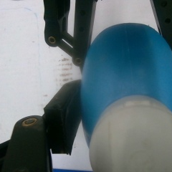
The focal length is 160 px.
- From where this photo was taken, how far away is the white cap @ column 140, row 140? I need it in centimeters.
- Looks like 5.6cm.
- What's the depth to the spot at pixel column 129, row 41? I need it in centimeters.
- Approximately 8.3cm.
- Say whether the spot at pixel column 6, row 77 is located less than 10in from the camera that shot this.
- No
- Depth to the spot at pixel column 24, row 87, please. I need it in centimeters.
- Around 38.9cm.
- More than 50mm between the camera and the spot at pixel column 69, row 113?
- Yes
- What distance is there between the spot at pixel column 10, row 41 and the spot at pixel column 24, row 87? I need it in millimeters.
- About 111mm.
